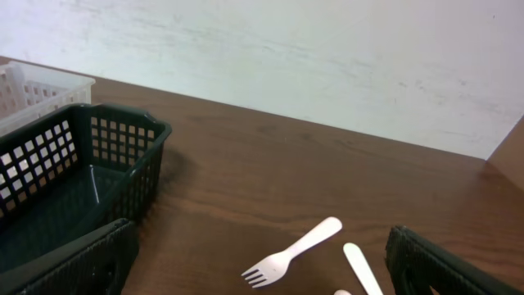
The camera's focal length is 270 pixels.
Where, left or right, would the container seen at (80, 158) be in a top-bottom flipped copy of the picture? Left
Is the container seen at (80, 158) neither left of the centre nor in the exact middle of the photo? No
